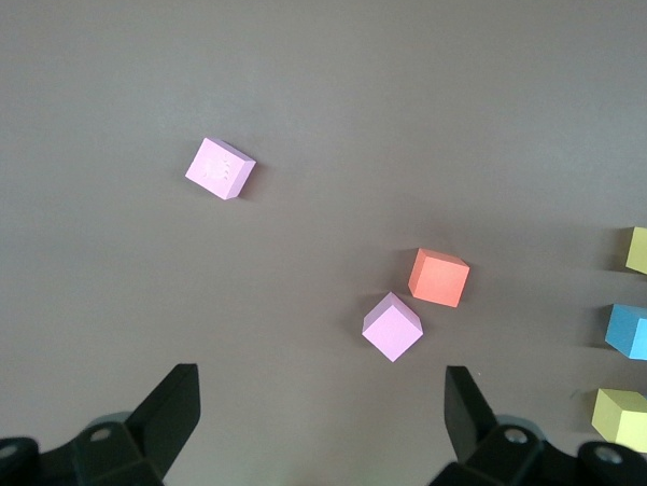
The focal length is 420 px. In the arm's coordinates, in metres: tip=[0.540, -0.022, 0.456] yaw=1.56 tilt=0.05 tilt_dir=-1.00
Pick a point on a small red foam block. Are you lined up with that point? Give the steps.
Small red foam block: pixel (438, 275)
Where the gripper would land: (353, 238)
Gap right in the picture ≈ 0.116 m
Gap up in the picture ≈ -0.046 m
Picture right, in the arm's axes = (cos(yaw), sin(yaw)) = (cos(1.56), sin(1.56)) = (0.011, 1.000)
Picture up, in the arm's axes = (-sin(yaw), cos(yaw)) = (-1.000, 0.011)
Move = gap right × picture right + gap up × picture up = 0.116 × (0.011, 1.000) + (-0.046) × (-1.000, 0.011) = (0.047, 0.115) m
Goal = tip + move = (0.540, -0.022) + (0.047, 0.115) = (0.587, 0.093) m
Distance to move = √(0.047² + 0.115²) = 0.124 m
Lined up (within 0.02 m)? 0.124 ≥ 0.02, so no
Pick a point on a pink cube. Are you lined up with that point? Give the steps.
Pink cube: pixel (221, 168)
Where the gripper would land: (353, 238)
Gap right in the picture ≈ -0.173 m
Gap up in the picture ≈ 0.104 m
Picture right, in the arm's axes = (cos(yaw), sin(yaw)) = (cos(1.56), sin(1.56)) = (0.011, 1.000)
Picture up, in the arm's axes = (-sin(yaw), cos(yaw)) = (-1.000, 0.011)
Move = gap right × picture right + gap up × picture up = -0.173 × (0.011, 1.000) + 0.104 × (-1.000, 0.011) = (-0.106, -0.172) m
Goal = tip + move = (0.540, -0.022) + (-0.106, -0.172) = (0.434, -0.194) m
Distance to move = √((-0.106)² + (-0.172)²) = 0.202 m
Lined up (within 0.02 m)? 0.202 ≥ 0.02, so no
